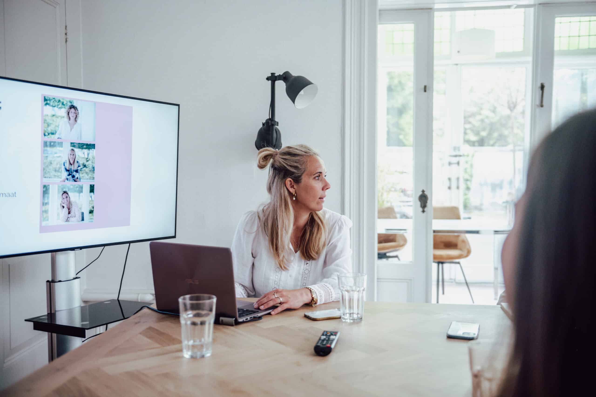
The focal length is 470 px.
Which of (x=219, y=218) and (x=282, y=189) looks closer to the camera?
(x=282, y=189)

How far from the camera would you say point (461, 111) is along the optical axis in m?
5.57

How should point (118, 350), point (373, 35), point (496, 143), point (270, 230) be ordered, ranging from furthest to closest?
point (496, 143) → point (373, 35) → point (270, 230) → point (118, 350)

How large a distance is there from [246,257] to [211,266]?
2.26 feet

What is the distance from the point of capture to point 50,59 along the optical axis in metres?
2.55

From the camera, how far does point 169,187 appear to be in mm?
2275

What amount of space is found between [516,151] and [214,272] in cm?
516

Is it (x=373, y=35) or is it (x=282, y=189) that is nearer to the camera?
(x=282, y=189)

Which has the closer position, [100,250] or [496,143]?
[100,250]

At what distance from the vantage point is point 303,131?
2715 millimetres

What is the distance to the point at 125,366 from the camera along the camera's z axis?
1.02 meters

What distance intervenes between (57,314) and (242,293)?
28.7 inches

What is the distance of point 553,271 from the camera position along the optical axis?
56cm

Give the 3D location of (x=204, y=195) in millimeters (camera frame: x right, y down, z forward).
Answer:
(-557, -21, 2785)

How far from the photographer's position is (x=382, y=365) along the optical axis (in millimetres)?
1021

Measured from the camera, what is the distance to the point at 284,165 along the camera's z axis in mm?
2115

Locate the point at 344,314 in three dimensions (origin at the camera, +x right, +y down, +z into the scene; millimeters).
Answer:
(135, 337, 1349)

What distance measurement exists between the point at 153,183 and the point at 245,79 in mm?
913

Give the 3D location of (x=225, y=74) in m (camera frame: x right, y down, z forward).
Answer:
(-0.43, -0.73, 2.76)

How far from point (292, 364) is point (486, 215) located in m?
5.08

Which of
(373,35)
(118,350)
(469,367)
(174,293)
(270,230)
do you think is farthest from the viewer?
(373,35)

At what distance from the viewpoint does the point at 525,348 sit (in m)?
0.59

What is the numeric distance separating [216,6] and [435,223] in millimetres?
2884
